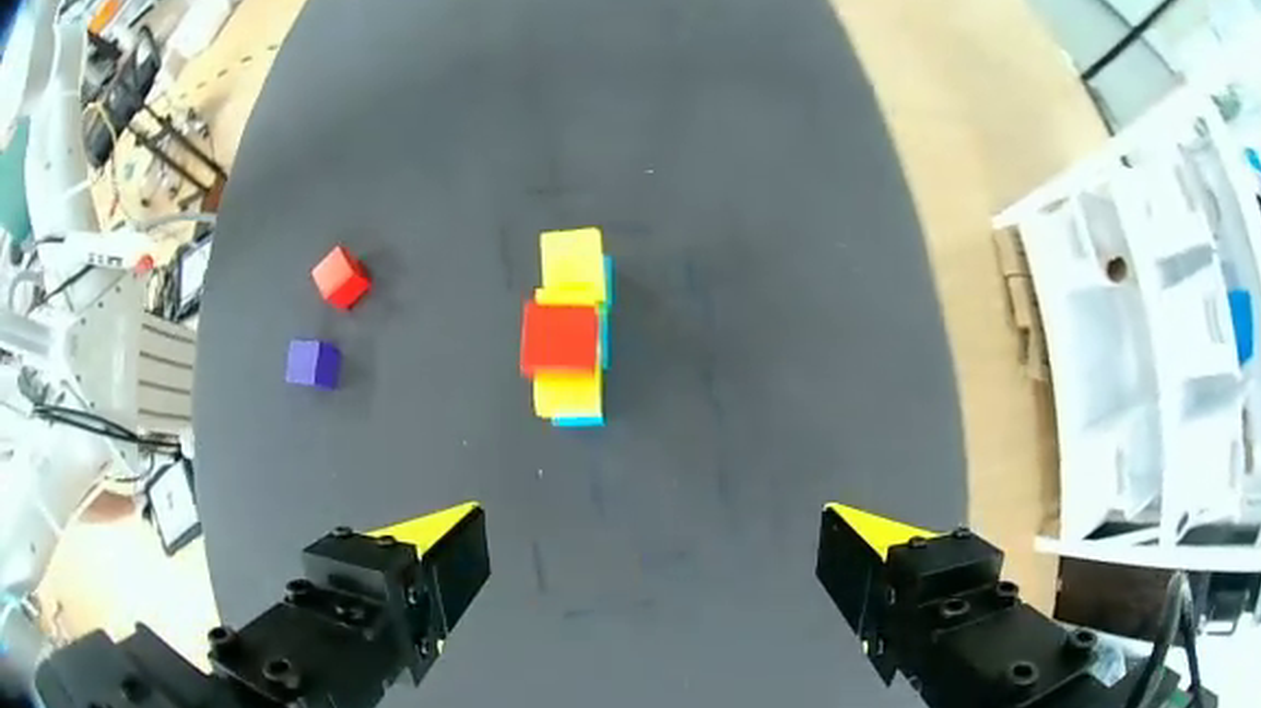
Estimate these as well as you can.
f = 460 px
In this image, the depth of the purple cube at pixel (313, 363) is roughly 25 cm.
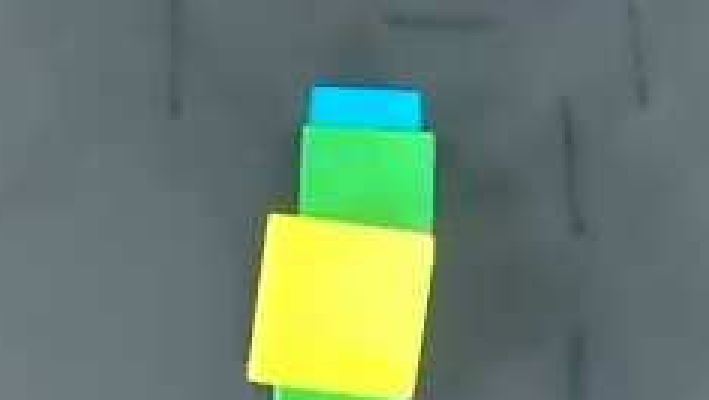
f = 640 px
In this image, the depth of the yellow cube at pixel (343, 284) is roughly 11 cm.
